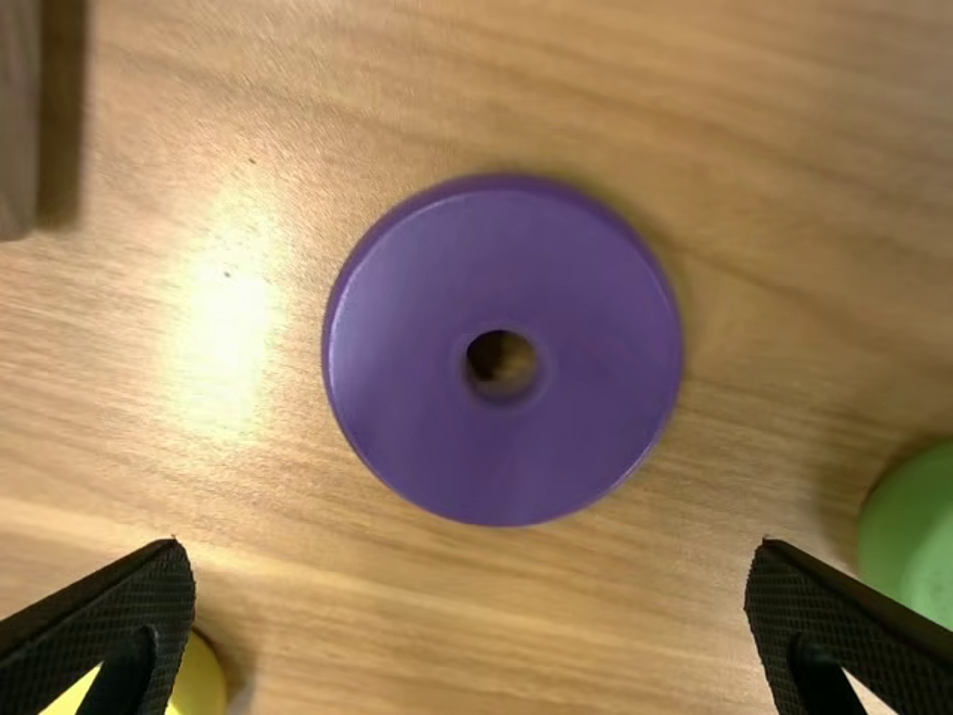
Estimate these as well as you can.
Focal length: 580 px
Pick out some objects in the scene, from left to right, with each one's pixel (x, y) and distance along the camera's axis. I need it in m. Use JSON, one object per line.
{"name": "yellow round block", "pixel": [200, 687], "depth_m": 0.154}
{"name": "purple ring", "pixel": [545, 261], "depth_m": 0.112}
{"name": "green round block", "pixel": [906, 545], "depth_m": 0.126}

